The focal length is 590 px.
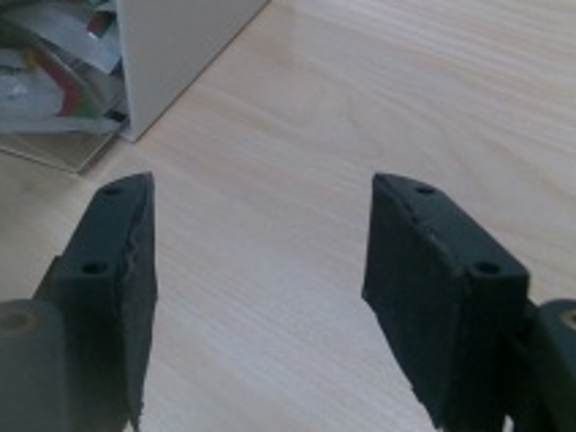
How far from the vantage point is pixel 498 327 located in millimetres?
77

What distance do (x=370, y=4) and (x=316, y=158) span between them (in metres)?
0.09

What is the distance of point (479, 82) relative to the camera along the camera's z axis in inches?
9.59

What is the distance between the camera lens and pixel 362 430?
0.17 m

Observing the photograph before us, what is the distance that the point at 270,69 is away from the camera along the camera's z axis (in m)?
0.25

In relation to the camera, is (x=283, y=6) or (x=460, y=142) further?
(x=283, y=6)

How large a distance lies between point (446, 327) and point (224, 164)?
15.7 cm

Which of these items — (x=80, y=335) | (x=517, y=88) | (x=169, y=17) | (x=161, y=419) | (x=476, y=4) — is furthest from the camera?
(x=476, y=4)

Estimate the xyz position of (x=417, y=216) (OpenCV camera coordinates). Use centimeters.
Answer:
(1.8, 0.0, 8.9)

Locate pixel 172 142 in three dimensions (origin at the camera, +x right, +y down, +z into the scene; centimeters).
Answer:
(-4.7, -3.0, 23.3)

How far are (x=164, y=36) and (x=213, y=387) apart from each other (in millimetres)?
128

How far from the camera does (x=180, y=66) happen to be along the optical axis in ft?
0.78

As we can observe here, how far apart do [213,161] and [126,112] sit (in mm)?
40

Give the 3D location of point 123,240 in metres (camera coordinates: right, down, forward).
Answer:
(-0.023, 0.003, 0.079)

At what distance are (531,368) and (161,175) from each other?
17.3 centimetres

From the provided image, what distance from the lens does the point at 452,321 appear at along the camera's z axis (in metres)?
0.08

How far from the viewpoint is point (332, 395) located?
17.8cm

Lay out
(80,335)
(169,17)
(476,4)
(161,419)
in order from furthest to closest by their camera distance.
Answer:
1. (476,4)
2. (169,17)
3. (161,419)
4. (80,335)

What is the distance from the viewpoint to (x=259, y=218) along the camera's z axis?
0.21m

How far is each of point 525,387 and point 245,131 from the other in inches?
6.92

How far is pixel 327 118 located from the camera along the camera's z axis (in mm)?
236

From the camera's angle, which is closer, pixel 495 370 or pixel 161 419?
pixel 495 370

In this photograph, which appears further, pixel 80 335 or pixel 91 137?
pixel 91 137
